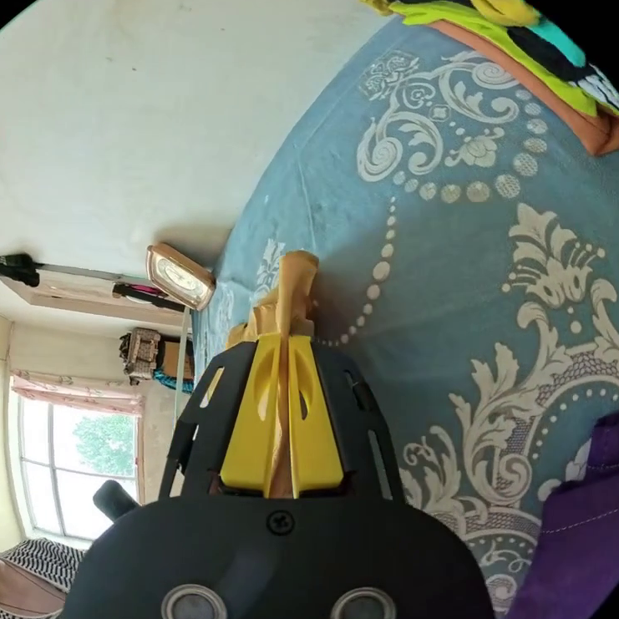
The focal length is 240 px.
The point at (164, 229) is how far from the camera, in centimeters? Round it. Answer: 105
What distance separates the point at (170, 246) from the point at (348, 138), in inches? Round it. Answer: 46
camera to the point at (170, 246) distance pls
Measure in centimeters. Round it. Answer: 118
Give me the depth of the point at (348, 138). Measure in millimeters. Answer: 380
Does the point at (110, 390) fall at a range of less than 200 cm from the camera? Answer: nope
